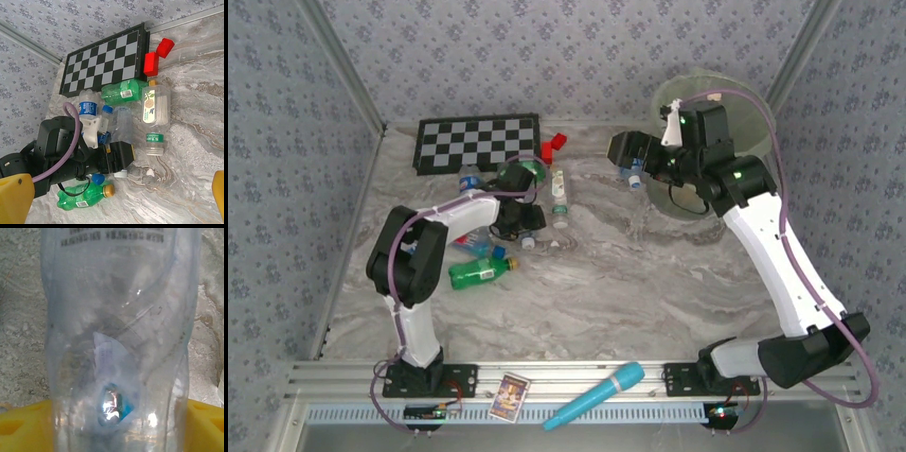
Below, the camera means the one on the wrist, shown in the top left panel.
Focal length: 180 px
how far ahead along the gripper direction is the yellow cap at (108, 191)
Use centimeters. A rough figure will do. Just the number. 26
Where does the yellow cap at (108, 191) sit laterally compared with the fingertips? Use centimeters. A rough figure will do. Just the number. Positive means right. -3
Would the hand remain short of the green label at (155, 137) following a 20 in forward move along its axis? no
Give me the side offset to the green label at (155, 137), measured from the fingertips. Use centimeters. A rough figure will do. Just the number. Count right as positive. +8
